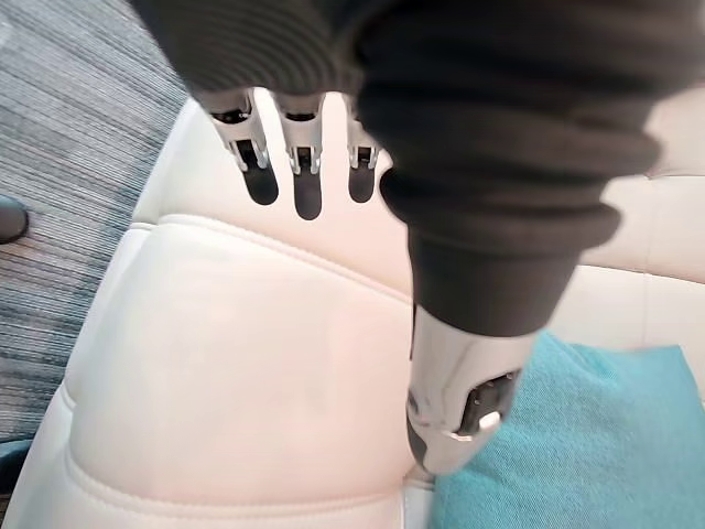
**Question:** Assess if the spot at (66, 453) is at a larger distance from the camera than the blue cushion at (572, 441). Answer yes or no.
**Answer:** no

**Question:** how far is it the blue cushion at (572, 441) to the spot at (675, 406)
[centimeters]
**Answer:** 15.1cm

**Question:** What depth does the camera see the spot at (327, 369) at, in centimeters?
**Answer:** 26.3cm

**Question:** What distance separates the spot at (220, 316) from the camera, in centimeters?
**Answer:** 23.3cm

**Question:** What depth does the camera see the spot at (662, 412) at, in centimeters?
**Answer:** 35.1cm

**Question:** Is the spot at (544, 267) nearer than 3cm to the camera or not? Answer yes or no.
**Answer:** no

